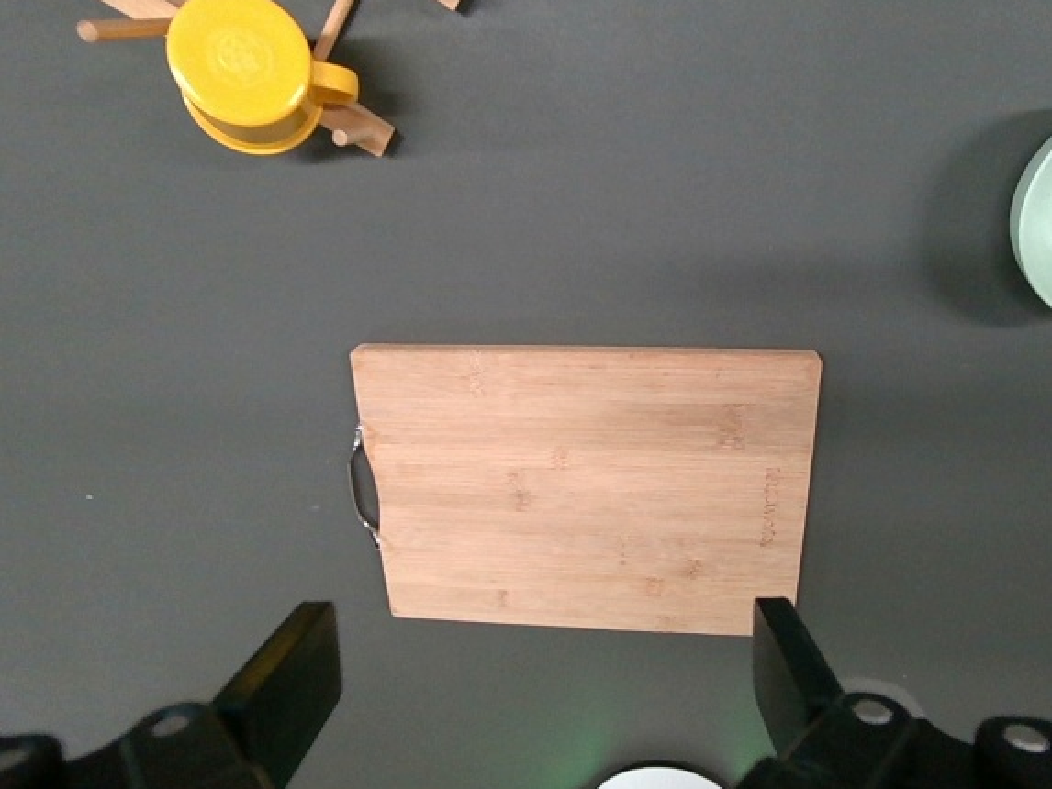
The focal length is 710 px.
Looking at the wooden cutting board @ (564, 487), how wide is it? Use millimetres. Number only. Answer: 324
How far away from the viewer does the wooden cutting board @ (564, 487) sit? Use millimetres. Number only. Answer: 533
